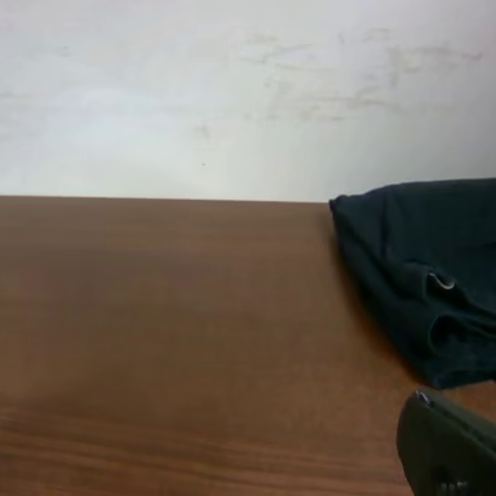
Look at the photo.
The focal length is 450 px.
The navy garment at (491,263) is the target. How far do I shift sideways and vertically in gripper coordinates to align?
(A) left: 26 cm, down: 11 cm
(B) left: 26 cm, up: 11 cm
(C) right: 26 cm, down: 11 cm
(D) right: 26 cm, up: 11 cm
C
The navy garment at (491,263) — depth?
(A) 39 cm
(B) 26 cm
A
